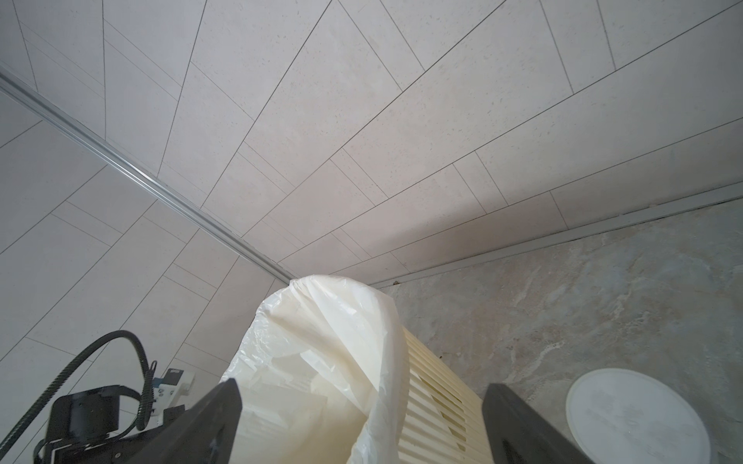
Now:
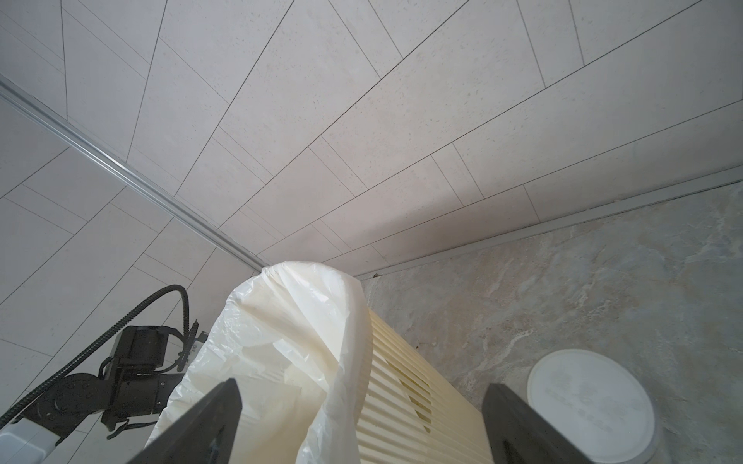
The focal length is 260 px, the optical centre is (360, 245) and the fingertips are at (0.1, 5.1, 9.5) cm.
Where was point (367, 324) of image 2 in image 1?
[402, 343]
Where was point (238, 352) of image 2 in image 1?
[267, 363]
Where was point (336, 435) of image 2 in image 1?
[380, 456]
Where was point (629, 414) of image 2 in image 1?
[681, 440]
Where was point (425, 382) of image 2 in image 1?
[458, 399]
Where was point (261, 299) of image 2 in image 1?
[289, 310]
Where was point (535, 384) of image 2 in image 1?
[575, 404]
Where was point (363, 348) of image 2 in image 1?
[402, 368]
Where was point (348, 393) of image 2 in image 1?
[390, 414]
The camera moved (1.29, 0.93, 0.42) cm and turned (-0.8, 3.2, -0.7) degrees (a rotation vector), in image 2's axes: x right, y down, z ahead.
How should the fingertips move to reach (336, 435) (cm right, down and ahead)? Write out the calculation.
Match in image 1: (380, 456)
Lens distortion: small
Without the rotation = (380, 456) rotated by (0.8, -3.2, 0.7) degrees = (363, 450)
Shift in x = 363 - 336 = 27 px
Pixels from centre = 363 - 360 = 3 px
Depth = (focal length × move right - pixels from centre × move ahead) / shift = (260 × 1.29 - 3 × 0.42) / 27 = (335.4 - 1.26) / 27 = 334.14 / 27 = 12.4 cm
Right of the camera ≈ -1.1 cm
Down from the camera ≈ 8.4 cm
From the fingertips = (right, down, depth) - fingertips = (-1.1, 8.4, 12.4) - (0.1, 5.1, 9.5) = (-1.2, 3.3, 2.9) cm
Between the fingers? no
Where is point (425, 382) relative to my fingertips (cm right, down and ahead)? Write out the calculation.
Match in image 1: (458, 399)
Lens distortion: small
Without the rotation = (458, 399) rotated by (0.8, -3.2, 0.7) degrees = (439, 392)
Shift in x = 439 - 425 = 14 px
Pixels from centre = 439 - 360 = 79 px
Depth = (focal length × move right - pixels from centre × move ahead) / shift = (260 × 1.29 - 79 × 0.42) / 14 = (335.4 - 33.18) / 14 = 302.22 / 14 = 21.6 cm
Right of the camera ≈ 5.4 cm
Down from the camera ≈ 10.6 cm
From the fingertips = (right, down, depth) - fingertips = (5.4, 10.6, 21.6) - (0.1, 5.1, 9.5) = (5.3, 5.5, 12.1) cm
Between the fingers? no
